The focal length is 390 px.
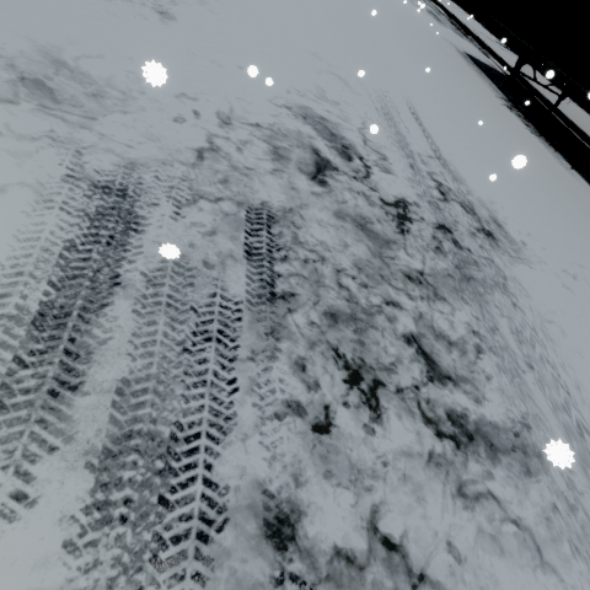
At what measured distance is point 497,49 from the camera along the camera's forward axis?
19.6m

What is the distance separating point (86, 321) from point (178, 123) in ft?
7.60

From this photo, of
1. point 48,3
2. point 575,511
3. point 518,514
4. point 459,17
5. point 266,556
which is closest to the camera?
point 266,556

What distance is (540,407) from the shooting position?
3.04 meters

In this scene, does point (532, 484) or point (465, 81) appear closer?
point (532, 484)

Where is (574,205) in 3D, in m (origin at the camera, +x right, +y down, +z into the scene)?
(5.37, -1.69, 7.56)

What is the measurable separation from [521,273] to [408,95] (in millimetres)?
4817

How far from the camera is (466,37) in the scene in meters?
19.9

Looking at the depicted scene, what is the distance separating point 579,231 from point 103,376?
7538 millimetres

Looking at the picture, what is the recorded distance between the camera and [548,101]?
588 inches

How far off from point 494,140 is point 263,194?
23.0 ft

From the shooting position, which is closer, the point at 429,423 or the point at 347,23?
the point at 429,423

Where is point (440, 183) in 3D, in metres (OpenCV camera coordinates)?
(1.96, -1.48, 5.33)

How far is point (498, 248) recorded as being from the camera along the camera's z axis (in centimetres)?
471

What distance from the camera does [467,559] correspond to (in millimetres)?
1961

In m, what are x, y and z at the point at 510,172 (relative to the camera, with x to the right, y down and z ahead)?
(3.92, -2.20, 7.20)

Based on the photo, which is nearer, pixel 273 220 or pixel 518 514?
pixel 518 514

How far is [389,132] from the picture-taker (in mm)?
5872

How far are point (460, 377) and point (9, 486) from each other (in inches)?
108

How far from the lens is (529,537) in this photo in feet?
7.22

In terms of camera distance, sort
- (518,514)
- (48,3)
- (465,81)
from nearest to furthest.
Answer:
1. (518,514)
2. (48,3)
3. (465,81)

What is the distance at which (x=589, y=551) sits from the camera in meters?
2.30

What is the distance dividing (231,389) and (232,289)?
719 millimetres
